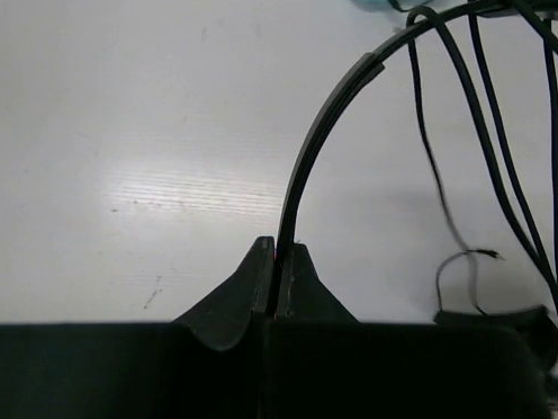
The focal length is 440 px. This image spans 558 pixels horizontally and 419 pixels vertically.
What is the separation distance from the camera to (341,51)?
51.2cm

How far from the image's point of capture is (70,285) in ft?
1.65

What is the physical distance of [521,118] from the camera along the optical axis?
0.51 meters

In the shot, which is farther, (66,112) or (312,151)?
(66,112)

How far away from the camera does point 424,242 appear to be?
1.637 ft

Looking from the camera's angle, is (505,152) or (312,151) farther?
(505,152)

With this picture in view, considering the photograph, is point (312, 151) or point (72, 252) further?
point (72, 252)

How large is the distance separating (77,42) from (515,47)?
51.8cm

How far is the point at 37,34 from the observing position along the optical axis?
1.697 feet

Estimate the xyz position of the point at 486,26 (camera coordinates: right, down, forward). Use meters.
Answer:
(0.249, -0.220, 0.511)

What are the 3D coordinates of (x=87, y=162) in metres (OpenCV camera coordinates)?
(-0.217, -0.053, 0.509)

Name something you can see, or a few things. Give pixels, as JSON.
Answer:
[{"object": "thin black cable", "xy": [479, 50]}]

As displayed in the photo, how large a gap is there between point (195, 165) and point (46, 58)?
21.3 cm

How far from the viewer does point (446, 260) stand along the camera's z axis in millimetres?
498

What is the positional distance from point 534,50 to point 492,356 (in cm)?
59.4

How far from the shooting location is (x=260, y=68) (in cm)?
51.3

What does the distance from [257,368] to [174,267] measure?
47.0 centimetres

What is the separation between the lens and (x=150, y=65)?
0.51m
